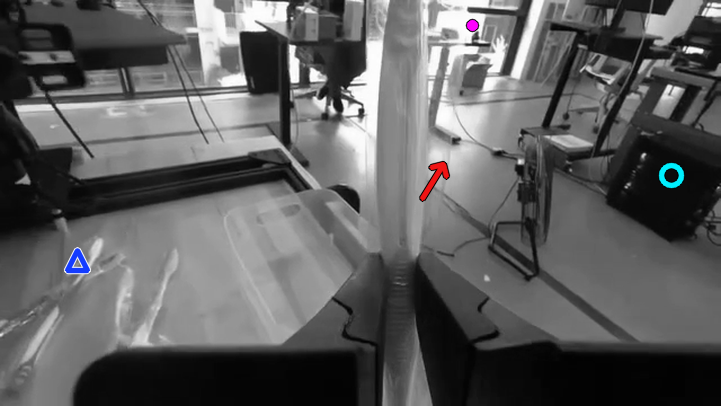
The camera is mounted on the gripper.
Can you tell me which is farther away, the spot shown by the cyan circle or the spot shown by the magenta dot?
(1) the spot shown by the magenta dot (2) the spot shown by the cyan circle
1
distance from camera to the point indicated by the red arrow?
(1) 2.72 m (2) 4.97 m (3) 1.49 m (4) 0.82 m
1
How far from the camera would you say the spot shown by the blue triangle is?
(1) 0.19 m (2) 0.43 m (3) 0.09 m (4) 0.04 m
2
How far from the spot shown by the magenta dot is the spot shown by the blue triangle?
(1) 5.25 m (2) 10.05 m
1
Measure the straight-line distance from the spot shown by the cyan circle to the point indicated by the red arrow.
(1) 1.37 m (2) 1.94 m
1
